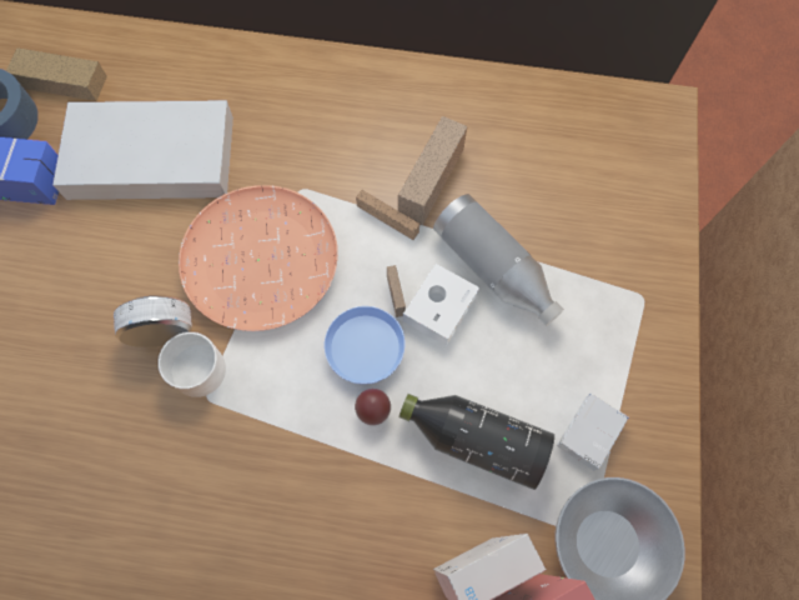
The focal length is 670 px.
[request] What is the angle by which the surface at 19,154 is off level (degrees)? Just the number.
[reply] 0
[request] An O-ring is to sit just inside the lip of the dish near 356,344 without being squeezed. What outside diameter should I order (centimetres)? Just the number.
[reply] 9.5
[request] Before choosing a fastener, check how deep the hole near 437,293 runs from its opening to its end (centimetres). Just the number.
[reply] 2.6
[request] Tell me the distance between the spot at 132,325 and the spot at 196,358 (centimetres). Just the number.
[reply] 9.3
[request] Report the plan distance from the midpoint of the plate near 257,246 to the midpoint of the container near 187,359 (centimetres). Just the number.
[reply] 15.9
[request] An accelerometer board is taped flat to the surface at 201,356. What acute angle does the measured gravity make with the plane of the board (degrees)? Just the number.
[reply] 90
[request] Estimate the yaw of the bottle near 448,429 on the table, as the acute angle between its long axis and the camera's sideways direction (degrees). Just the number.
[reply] 22
